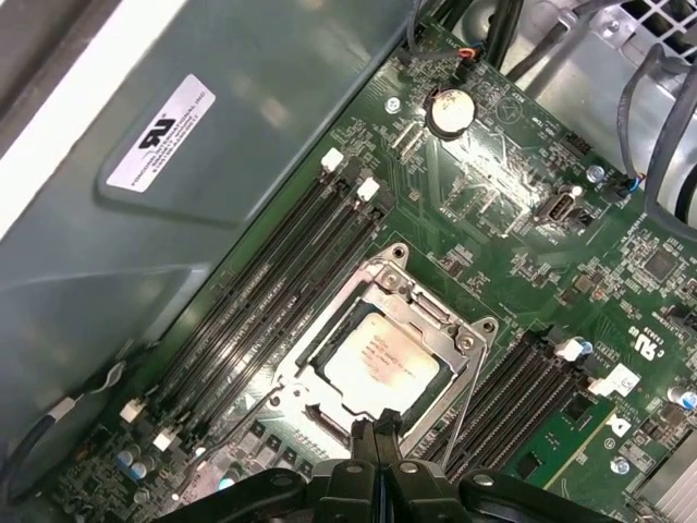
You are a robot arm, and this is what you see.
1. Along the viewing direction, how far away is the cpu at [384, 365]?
Approx. 0.201m
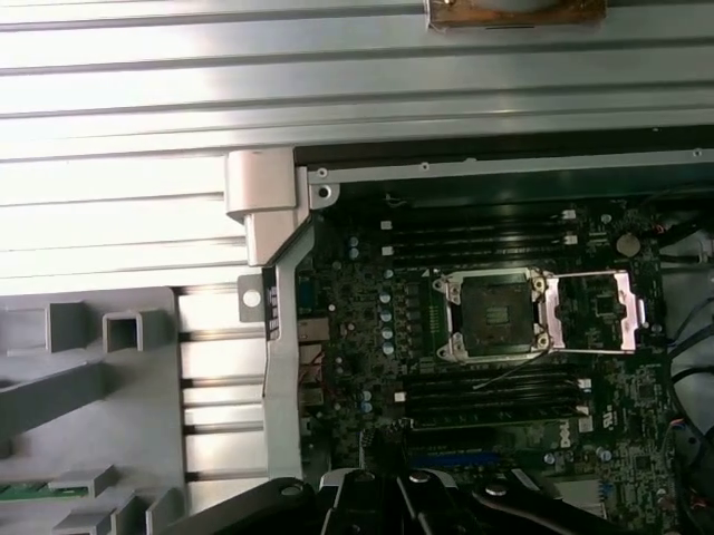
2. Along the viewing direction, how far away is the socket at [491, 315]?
Approx. 0.364m
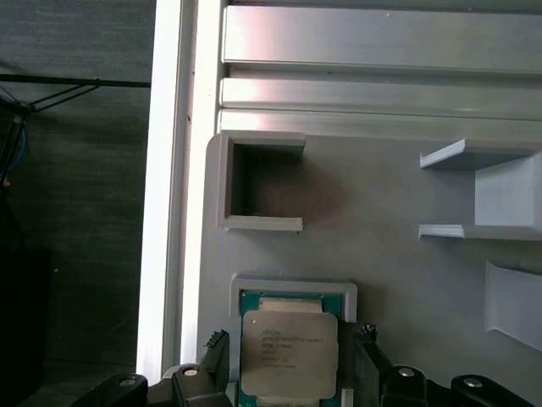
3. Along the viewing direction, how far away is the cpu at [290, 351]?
Approx. 0.149m
